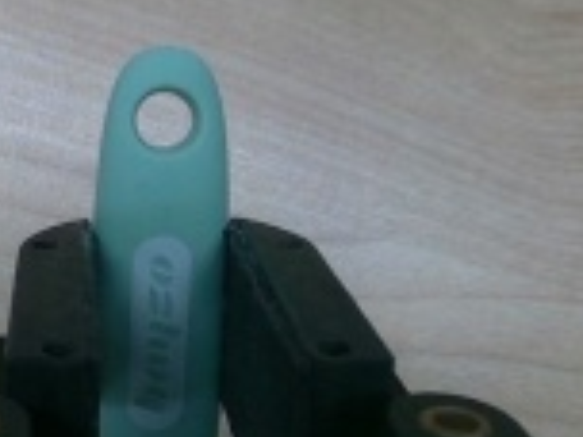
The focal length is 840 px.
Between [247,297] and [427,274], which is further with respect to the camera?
[427,274]

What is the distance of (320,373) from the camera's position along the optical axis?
7.7 cm

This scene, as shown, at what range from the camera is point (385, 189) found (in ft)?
0.517

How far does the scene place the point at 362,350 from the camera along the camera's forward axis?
0.260 feet

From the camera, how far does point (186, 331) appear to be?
0.104 m

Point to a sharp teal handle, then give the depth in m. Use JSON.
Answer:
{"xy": [159, 354], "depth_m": 0.103}

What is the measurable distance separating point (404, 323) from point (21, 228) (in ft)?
0.231

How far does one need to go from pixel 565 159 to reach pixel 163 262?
0.298ft

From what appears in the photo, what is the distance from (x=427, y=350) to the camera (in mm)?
157

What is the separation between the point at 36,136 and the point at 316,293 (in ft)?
0.254

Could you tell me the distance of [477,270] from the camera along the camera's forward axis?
0.160 m

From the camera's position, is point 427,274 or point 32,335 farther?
point 427,274

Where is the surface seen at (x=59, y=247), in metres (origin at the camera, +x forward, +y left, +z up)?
(0.098, 0.028, -0.003)

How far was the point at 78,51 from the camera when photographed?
148mm

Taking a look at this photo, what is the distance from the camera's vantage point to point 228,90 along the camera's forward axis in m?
0.153

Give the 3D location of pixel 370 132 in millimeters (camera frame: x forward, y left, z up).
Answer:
(158, -13, 15)

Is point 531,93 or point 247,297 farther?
point 531,93

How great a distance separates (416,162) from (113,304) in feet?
0.243
